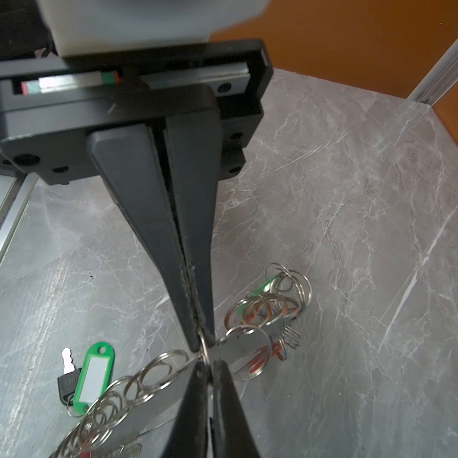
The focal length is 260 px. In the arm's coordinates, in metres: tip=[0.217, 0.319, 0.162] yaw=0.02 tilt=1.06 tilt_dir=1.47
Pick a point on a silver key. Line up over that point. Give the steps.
Silver key: pixel (69, 367)
Where the gripper would land: (167, 393)
Offset right in the image ≈ -0.080 m
Offset up in the image ≈ 0.017 m
Image right, in the arm's axes = (cos(yaw), sin(yaw)) = (cos(0.02), sin(0.02)) = (1.000, 0.020)
Image up, in the arm's axes = (-sin(yaw), cos(yaw)) = (-0.020, 1.000)
Move = offset right × image right + offset up × image up = -0.080 × (1.000, 0.020) + 0.017 × (-0.020, 1.000) = (-0.080, 0.015) m
Target = tip + move = (0.217, 0.319) + (-0.080, 0.015) = (0.137, 0.334) m
Length of the move = √((-0.080)² + 0.015²) = 0.081 m
Lined up before moving (within 0.02 m)? 0.081 ≥ 0.02, so no
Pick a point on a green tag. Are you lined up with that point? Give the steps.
Green tag: pixel (100, 354)
Where the gripper would land: (167, 393)
Offset right in the image ≈ -0.057 m
Offset up in the image ≈ 0.026 m
Image right, in the arm's axes = (cos(yaw), sin(yaw)) = (cos(0.02), sin(0.02)) = (1.000, 0.020)
Image up, in the arm's axes = (-sin(yaw), cos(yaw)) = (-0.020, 1.000)
Move = offset right × image right + offset up × image up = -0.057 × (1.000, 0.020) + 0.026 × (-0.020, 1.000) = (-0.058, 0.025) m
Target = tip + move = (0.217, 0.319) + (-0.058, 0.025) = (0.159, 0.344) m
Length of the move = √((-0.058)² + 0.025²) = 0.063 m
Lined up (within 0.02 m)? 0.063 ≥ 0.02, so no
